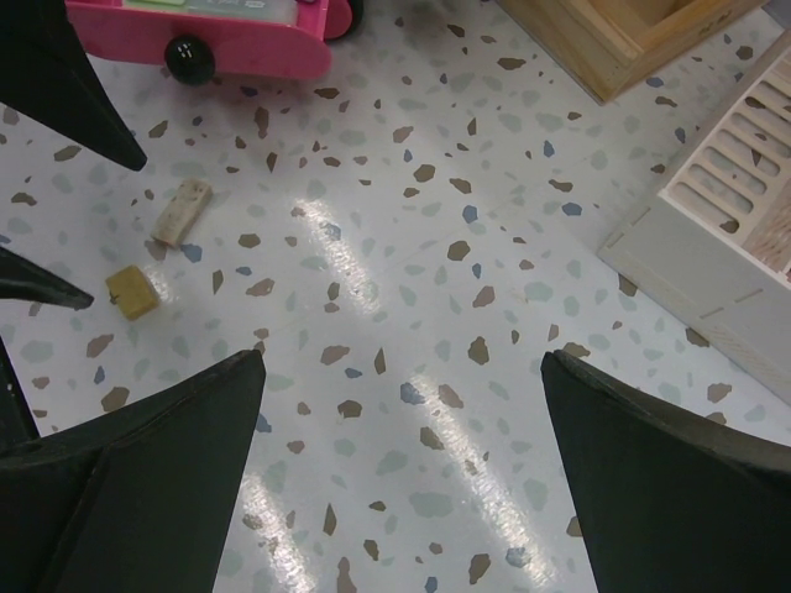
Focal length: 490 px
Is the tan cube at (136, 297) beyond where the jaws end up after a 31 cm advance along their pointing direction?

No.

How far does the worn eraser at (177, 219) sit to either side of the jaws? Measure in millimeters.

Left 165 mm.

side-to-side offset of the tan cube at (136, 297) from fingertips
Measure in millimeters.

Left 183 mm.

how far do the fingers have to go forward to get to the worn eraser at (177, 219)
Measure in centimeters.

19.1 cm.

